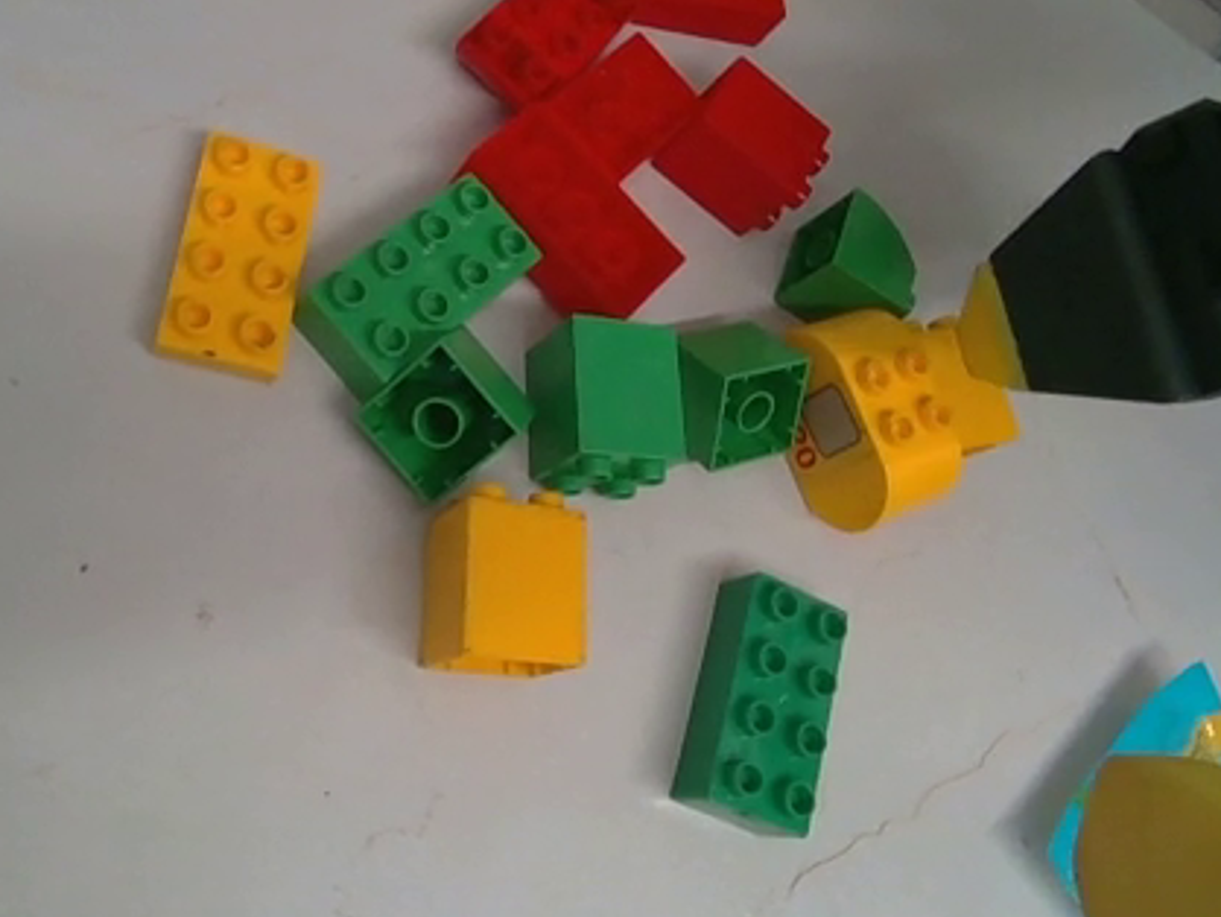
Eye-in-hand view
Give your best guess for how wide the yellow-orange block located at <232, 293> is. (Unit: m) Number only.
0.030

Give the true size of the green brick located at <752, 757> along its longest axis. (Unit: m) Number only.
0.064

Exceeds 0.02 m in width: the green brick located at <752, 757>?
yes

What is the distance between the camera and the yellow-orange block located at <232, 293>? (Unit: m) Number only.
0.294

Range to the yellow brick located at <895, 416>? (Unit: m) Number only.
0.323

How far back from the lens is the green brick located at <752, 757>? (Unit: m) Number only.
0.299

